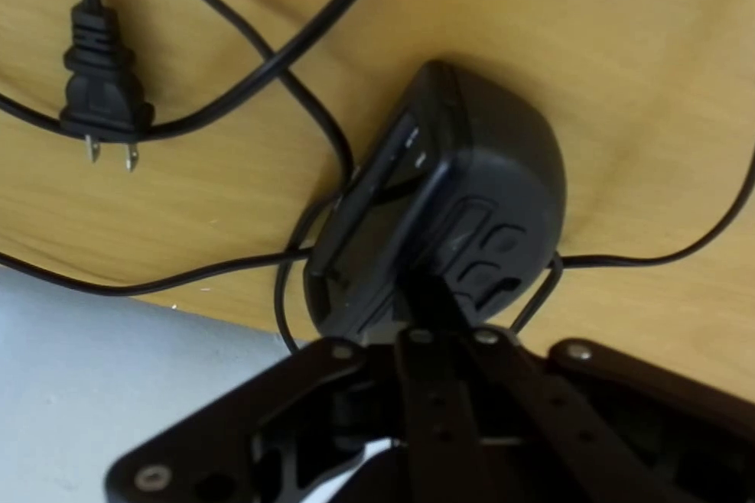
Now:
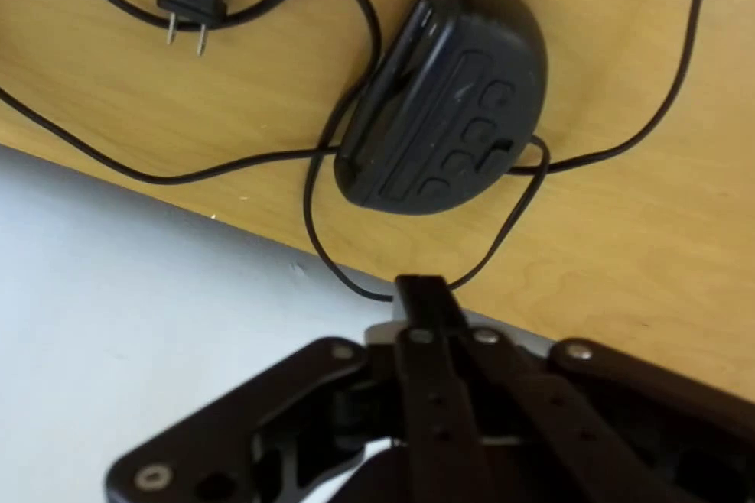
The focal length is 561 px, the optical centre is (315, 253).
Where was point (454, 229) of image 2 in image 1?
hidden
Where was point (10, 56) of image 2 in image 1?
out of view
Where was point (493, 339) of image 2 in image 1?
on the gripper
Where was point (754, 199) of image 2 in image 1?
out of view
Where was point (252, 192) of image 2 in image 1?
[210, 282]
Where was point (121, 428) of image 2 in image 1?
out of view
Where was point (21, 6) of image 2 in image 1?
out of view
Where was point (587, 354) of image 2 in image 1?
on the gripper
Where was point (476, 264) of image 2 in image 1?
hidden
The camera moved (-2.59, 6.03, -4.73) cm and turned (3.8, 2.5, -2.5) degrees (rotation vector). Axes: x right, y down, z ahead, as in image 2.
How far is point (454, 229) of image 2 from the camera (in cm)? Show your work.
Same point in image 1: hidden, so can't triangulate
Estimated depth ≈ 31.0 cm
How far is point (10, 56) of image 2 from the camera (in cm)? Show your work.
Same point in image 1: out of view, so can't triangulate
Estimated depth ≈ 25.0 cm
